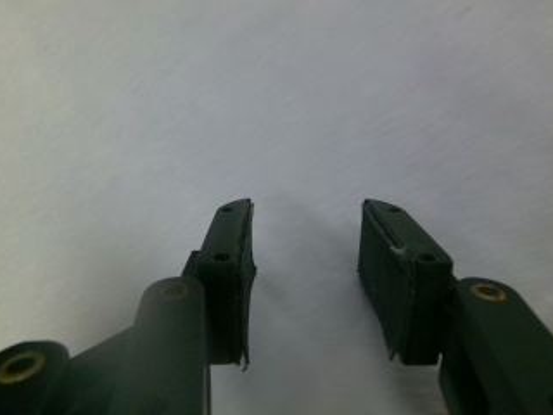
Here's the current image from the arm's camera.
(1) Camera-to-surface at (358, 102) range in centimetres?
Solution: 16.9 centimetres.
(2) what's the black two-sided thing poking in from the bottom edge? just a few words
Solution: a robot gripper's fingers
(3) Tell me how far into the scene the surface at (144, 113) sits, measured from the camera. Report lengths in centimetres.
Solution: 18.9 centimetres.
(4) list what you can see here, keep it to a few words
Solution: black gripper jaws, plain pale surface
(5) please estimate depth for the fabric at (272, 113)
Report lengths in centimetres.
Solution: 17.5 centimetres.
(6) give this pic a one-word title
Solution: gripper
